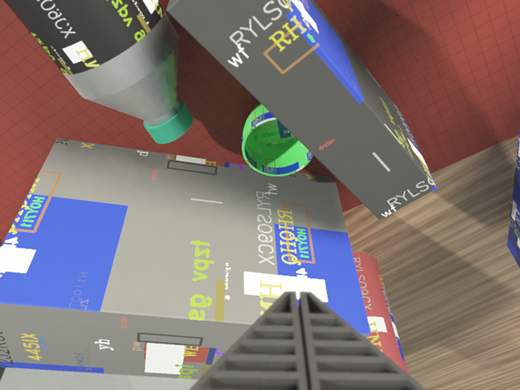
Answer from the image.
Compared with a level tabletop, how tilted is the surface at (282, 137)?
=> about 0 degrees
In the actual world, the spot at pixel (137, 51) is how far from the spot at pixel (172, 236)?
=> about 12.0 cm
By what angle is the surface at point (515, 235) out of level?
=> about 90 degrees
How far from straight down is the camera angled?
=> about 43 degrees
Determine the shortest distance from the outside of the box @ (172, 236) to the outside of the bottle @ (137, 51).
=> about 4.0 cm
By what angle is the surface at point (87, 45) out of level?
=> about 4 degrees
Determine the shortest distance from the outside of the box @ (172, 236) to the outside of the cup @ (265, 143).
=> about 2.4 cm
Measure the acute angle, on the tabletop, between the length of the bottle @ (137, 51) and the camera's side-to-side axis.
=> about 67 degrees
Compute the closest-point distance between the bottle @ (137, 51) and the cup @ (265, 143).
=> about 3.5 cm
